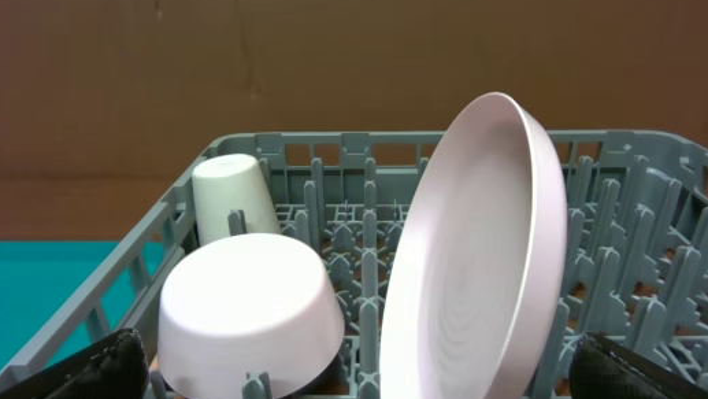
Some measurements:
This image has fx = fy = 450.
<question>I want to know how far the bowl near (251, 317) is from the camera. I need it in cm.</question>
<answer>23.7 cm.</answer>
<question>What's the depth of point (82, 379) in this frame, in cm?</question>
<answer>7.5 cm.</answer>
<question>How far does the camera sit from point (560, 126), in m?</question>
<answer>0.590 m.</answer>
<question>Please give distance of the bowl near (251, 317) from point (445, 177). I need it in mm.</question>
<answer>148 mm.</answer>
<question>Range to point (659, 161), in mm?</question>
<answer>463 mm.</answer>
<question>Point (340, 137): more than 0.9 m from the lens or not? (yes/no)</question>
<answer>No.</answer>
